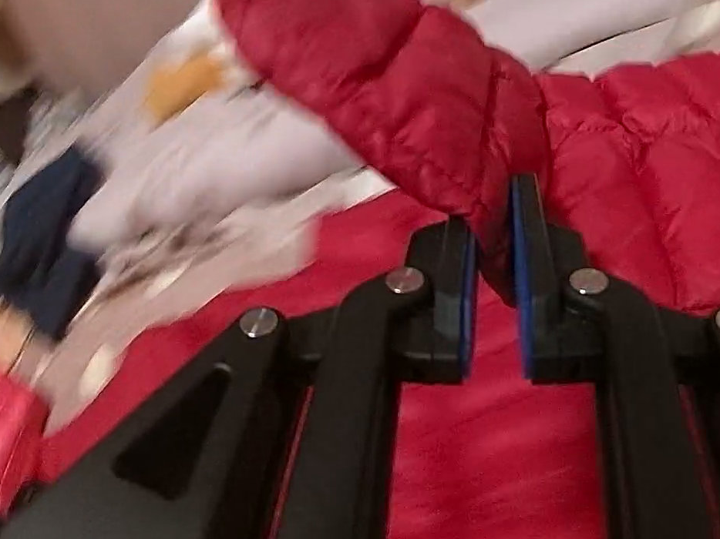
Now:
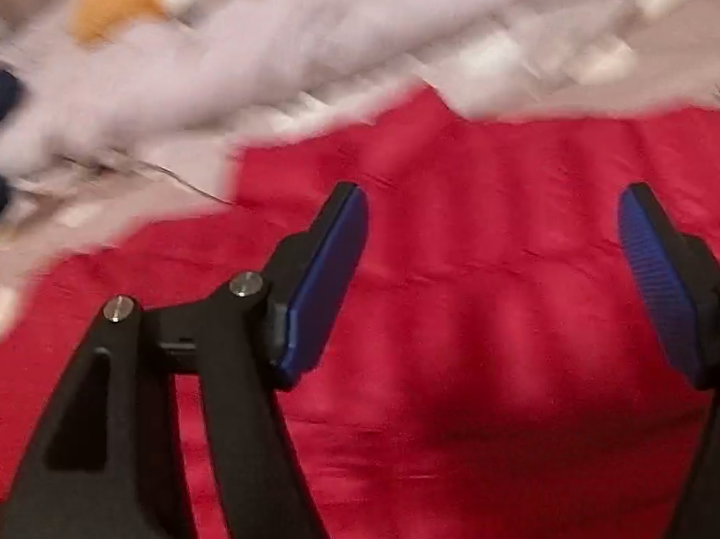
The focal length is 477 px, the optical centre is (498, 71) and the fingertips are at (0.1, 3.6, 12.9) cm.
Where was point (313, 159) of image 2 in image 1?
[383, 222]
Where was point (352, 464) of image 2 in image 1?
[442, 481]
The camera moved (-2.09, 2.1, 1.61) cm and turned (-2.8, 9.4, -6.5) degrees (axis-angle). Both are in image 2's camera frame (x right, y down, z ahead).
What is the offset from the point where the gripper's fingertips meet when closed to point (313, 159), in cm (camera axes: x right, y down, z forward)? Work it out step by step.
Same point in image 1: (383, 222)
Lens distortion: too large to triangulate
Depth by eye ≈ 33.5 cm
Right of the camera ≈ -13.9 cm
Down from the camera ≈ 6.6 cm
Offset = (right, down, depth) − fingertips = (-13.9, 6.6, 33.5) − (0.1, 3.6, 12.9) = (-14.0, 3.0, 20.6) cm
Between the fingers? no
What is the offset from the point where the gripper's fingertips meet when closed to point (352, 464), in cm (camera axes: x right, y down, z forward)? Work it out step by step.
Same point in image 1: (442, 481)
Lens distortion: too large to triangulate
Depth by eye ≈ 16.1 cm
Right of the camera ≈ -7.0 cm
Down from the camera ≈ 18.8 cm
Offset = (right, down, depth) − fingertips = (-7.0, 18.8, 16.1) − (0.1, 3.6, 12.9) = (-7.1, 15.2, 3.2) cm
Between the fingers? no
